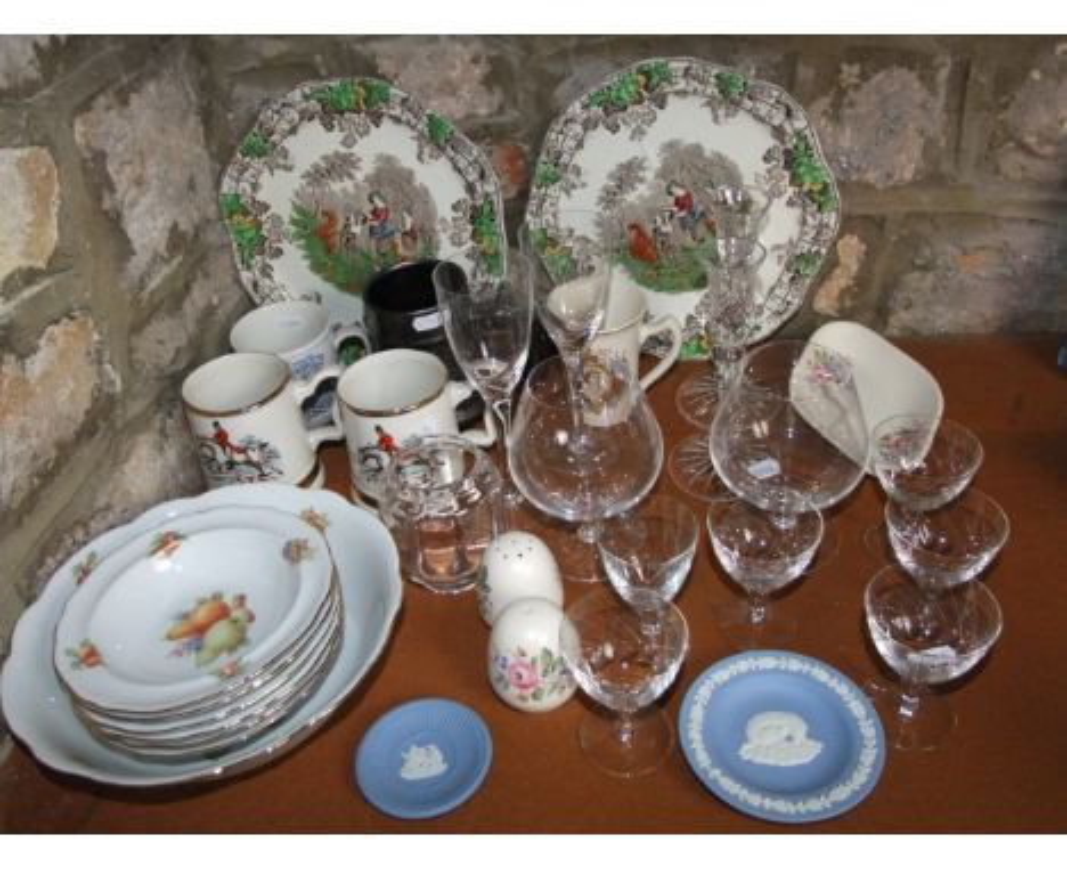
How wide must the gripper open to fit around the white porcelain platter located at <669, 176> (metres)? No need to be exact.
0.23 metres.
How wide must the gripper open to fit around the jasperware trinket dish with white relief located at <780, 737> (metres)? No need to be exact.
0.13 metres.
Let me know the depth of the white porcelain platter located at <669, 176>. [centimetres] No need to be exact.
114 centimetres.
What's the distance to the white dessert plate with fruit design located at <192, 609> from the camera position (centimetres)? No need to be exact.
96 centimetres.
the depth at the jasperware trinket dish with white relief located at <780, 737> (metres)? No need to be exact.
0.91 metres.
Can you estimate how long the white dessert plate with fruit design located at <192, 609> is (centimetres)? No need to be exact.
19 centimetres.
